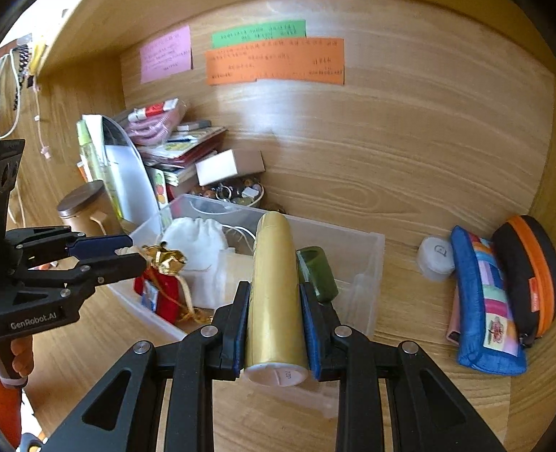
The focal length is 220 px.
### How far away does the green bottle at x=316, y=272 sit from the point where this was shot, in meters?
0.20m

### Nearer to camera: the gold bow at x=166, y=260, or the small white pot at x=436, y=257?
The gold bow

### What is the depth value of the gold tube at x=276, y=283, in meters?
0.10m

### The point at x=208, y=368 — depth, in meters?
0.06m

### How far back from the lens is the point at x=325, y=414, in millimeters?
135mm

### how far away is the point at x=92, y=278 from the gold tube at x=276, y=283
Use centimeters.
11cm

